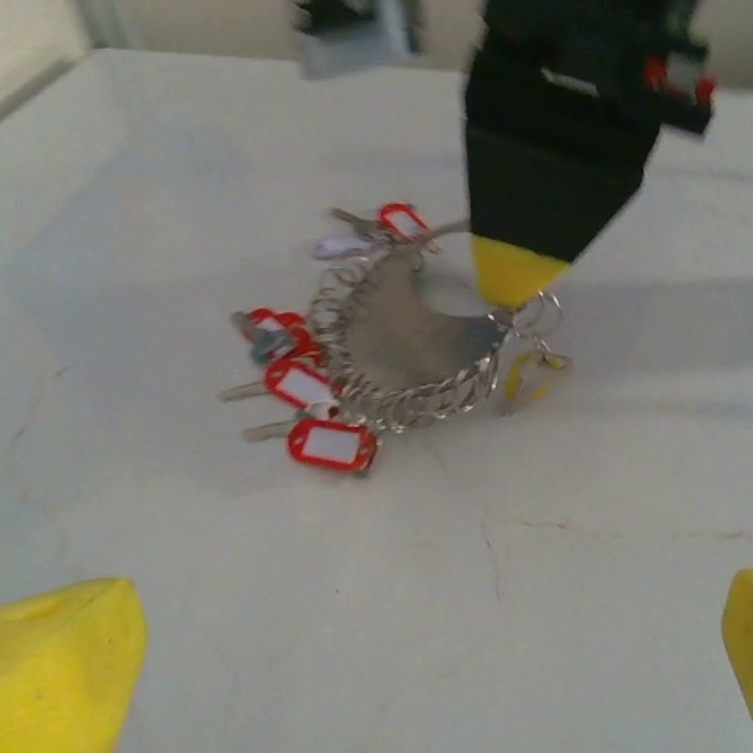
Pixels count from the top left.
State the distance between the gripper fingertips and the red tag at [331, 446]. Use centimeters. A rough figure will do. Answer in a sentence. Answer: The distance from the fingertips to the red tag at [331, 446] is 21 cm.
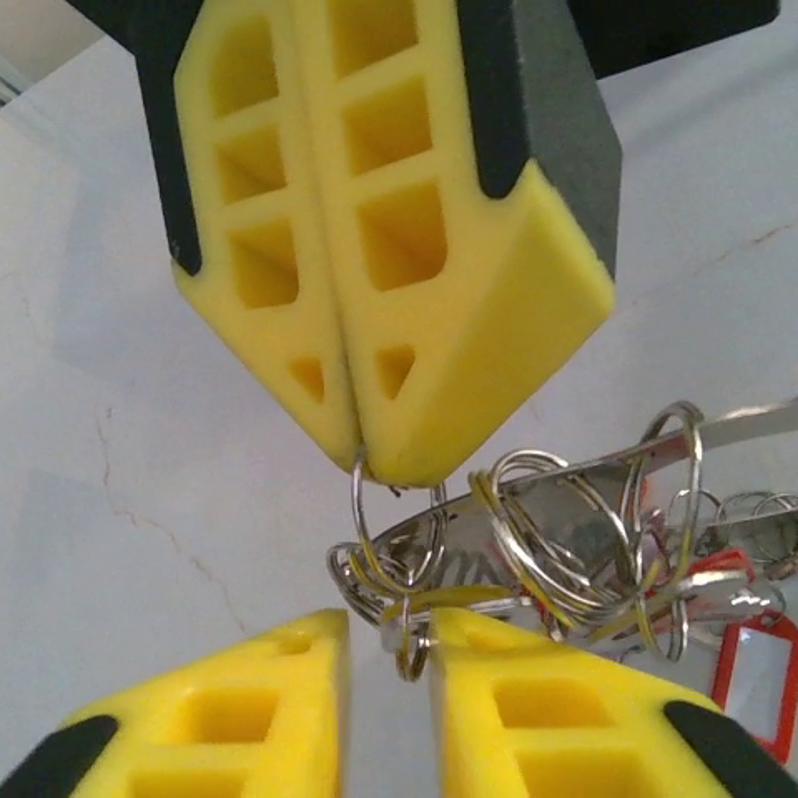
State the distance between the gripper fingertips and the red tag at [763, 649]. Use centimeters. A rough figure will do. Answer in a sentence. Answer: The distance from the fingertips to the red tag at [763, 649] is 16 cm.
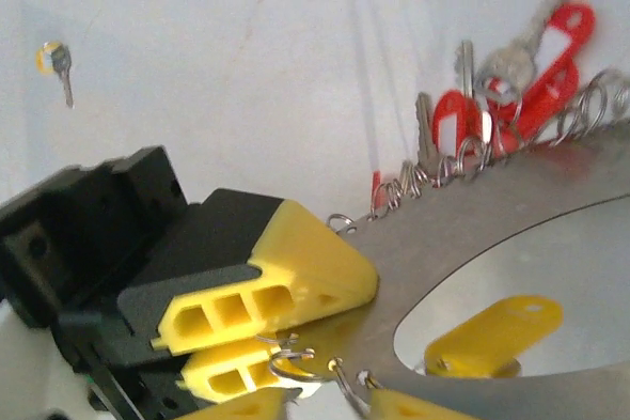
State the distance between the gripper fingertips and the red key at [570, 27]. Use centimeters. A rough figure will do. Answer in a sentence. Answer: The distance from the fingertips to the red key at [570, 27] is 18 cm.
